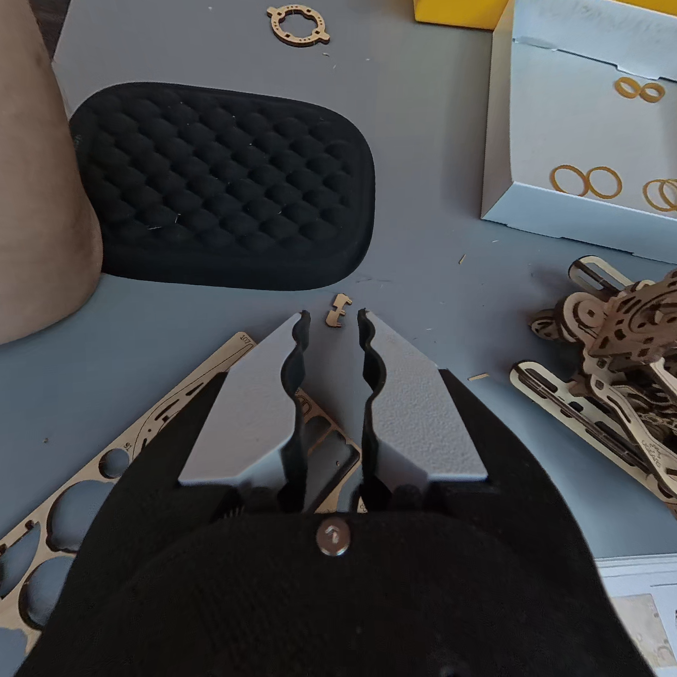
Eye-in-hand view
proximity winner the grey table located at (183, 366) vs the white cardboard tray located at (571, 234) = The grey table.
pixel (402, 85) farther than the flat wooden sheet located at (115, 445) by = 8.1 cm.
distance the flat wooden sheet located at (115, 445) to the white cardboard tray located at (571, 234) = 29.4 cm.
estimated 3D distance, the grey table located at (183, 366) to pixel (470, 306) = 17.1 cm.
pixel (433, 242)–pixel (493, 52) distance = 18.0 cm.
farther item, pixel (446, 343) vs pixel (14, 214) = Pixel (446, 343).
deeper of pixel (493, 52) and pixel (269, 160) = Pixel (493, 52).
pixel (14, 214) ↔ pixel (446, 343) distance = 19.4 cm.
